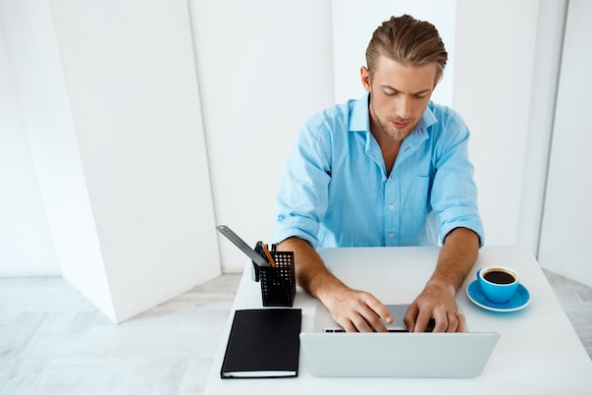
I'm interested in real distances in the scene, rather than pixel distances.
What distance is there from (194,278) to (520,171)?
5.69 feet

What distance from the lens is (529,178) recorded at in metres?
2.63

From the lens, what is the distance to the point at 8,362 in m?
2.30

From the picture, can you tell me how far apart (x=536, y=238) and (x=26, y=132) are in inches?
107

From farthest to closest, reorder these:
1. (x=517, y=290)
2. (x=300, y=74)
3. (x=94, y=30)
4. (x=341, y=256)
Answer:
(x=300, y=74), (x=94, y=30), (x=341, y=256), (x=517, y=290)

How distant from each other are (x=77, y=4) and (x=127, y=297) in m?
1.33

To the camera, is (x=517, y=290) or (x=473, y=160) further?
(x=473, y=160)

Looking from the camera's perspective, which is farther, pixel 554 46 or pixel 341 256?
pixel 554 46

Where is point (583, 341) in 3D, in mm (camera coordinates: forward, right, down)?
(2242, 1233, 617)

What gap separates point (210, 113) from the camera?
8.60 feet

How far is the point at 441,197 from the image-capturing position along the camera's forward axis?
5.13 ft

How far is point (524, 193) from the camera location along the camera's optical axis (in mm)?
2659

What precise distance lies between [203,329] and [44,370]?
0.69m

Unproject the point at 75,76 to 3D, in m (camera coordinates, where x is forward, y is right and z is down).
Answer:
(2.13, -0.90, -0.49)

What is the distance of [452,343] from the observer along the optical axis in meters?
0.93

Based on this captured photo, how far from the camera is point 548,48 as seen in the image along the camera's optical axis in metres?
2.42

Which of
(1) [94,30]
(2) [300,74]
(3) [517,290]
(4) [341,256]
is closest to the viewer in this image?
(3) [517,290]

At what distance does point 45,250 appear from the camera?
2960 mm

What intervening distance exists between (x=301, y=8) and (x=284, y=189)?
1224 mm

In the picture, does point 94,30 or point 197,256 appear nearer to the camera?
point 94,30

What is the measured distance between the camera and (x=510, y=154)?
2.46 m

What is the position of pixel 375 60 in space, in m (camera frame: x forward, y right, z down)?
(1.43, 0.22, -0.37)

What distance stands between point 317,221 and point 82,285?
174 cm
